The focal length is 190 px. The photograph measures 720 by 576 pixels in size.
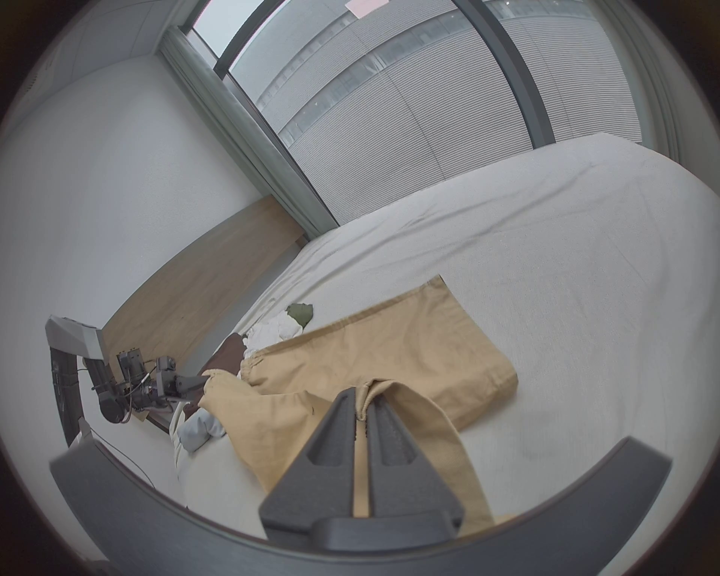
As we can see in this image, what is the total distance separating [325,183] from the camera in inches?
47.18

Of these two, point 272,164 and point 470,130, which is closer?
point 470,130

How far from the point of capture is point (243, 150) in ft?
3.326

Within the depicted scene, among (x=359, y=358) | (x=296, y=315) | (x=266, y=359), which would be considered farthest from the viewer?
(x=296, y=315)

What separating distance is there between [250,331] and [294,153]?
1.189 meters

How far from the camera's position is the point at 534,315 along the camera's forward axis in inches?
7.51

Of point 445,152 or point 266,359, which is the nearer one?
point 266,359

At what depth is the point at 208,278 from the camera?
854mm

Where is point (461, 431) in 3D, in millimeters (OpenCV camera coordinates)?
(102, 143, 155)

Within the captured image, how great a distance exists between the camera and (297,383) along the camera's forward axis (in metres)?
0.340

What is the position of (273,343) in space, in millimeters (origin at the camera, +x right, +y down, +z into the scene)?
(-213, 137, 450)

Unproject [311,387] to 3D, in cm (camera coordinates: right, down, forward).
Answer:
(-8.2, 16.9, 30.5)

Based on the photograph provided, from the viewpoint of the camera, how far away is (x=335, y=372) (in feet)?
0.992

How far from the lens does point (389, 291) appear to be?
1.343ft

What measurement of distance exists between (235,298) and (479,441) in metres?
1.129

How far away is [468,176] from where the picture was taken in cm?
70.1

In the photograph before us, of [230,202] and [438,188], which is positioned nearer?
[438,188]

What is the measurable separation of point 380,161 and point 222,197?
3.343 feet

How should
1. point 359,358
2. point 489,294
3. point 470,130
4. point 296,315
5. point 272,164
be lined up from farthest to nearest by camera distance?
point 272,164 > point 470,130 > point 296,315 > point 359,358 > point 489,294

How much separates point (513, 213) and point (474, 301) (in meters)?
0.271

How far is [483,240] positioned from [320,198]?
47.08 inches

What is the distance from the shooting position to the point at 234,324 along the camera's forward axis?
3.012 feet

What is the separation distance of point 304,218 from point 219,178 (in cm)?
66.2
